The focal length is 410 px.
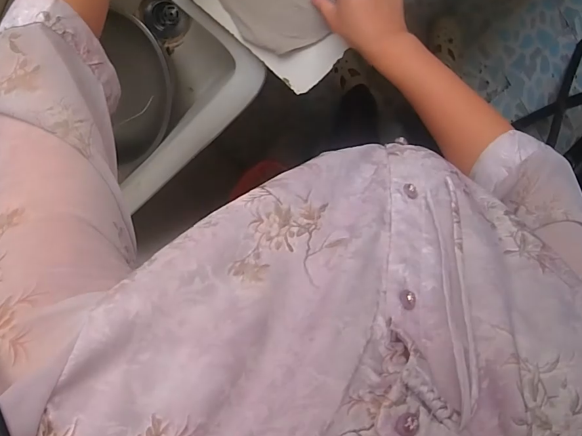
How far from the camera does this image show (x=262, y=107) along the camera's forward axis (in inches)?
51.25

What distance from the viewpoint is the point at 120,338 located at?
0.158 metres

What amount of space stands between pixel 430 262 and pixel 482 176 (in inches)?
4.86

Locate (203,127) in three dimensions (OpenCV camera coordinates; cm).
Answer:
(-12.3, -12.9, 56.1)

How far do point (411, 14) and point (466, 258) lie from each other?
3.166 feet

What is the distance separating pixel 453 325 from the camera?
0.625 ft

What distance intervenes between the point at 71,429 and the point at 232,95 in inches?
18.31

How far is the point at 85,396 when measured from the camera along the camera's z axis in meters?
0.144

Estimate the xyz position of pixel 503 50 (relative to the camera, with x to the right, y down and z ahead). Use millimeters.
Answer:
(679, -456, 1034)

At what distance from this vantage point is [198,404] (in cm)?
15.4

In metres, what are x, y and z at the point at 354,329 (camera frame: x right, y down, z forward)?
(0.034, 0.055, 0.196)

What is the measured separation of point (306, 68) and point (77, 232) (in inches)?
13.96

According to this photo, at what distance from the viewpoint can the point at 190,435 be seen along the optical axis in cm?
14.5

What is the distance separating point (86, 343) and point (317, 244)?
5.68 inches

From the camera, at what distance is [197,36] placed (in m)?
0.646

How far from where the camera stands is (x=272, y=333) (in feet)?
0.671

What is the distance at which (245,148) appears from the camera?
1.413 meters

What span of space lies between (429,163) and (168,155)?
0.423 meters
